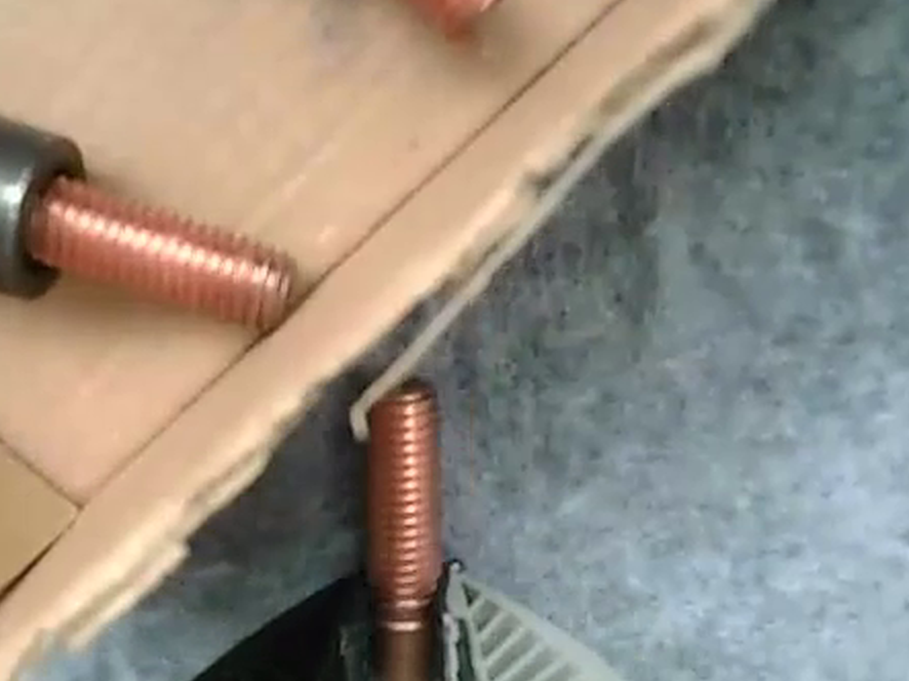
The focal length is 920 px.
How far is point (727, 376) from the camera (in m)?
0.114
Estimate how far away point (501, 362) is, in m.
0.115
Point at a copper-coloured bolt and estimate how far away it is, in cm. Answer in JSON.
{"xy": [452, 1], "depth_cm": 9.2}
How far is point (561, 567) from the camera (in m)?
0.124
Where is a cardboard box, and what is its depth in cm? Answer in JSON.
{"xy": [1, 464], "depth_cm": 11.3}
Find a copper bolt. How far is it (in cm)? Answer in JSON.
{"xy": [165, 257], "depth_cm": 9.9}
